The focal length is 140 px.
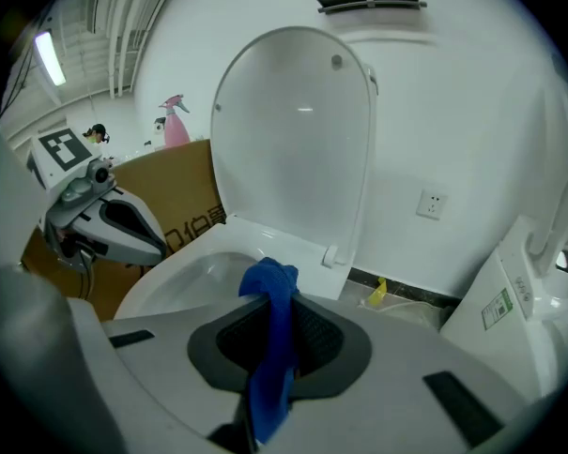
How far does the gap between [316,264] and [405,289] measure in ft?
1.98

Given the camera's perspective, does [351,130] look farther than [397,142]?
No

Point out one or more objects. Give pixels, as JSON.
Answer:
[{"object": "cloth", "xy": [272, 351]}]

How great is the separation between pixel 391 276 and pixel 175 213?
0.83 meters

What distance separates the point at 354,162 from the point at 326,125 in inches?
2.61

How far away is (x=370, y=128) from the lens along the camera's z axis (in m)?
0.13

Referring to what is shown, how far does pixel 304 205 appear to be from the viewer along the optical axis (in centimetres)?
24.3

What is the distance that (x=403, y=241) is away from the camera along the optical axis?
1.407 feet

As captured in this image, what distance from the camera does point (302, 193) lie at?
235 mm

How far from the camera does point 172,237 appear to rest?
31.5cm

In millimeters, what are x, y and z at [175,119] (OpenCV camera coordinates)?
(-355, -348, 321)

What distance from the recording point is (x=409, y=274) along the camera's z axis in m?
0.46

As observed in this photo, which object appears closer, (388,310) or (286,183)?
(286,183)

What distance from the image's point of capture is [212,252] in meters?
0.31

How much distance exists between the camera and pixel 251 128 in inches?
9.67

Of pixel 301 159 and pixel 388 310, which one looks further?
pixel 388 310

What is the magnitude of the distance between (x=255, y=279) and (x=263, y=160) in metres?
0.23

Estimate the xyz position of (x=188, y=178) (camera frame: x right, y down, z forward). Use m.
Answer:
(-0.251, -0.126, 0.317)
